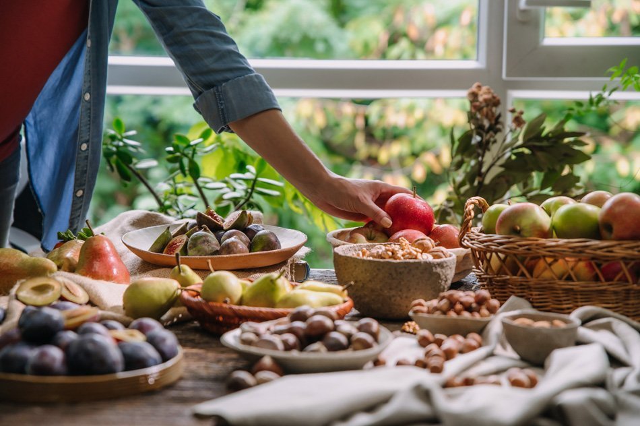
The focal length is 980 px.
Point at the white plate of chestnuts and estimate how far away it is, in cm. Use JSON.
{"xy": [310, 341], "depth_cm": 111.4}
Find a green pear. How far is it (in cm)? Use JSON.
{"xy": [308, 298], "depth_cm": 123.4}
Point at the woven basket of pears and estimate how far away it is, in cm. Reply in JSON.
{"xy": [239, 312], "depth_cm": 120.5}
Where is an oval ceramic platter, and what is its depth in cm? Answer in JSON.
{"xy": [217, 261], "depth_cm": 141.9}
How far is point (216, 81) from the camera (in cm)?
161.8
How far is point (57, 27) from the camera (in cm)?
178.0
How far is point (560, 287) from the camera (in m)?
1.29
